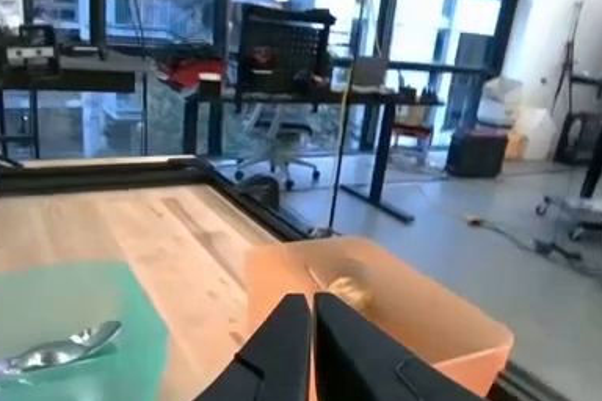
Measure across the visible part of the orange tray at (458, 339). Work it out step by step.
Actual span ≈ 20.5 cm
Edge pixels: (246, 262), (511, 345)
Span in the image = √((511 − 246)² + (345 − 262)²) = 278 px
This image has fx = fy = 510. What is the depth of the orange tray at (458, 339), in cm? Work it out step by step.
Distance = focal length × actual span ÷ span in the image = 510 × 20.5 ÷ 278 = 37.6 cm
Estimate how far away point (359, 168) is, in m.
4.160
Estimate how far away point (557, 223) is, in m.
3.450
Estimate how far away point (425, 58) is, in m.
4.896
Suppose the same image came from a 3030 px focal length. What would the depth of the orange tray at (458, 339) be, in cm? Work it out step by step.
Distance = focal length × actual span ÷ span in the image = 3030 × 20.5 ÷ 278 = 223.4 cm
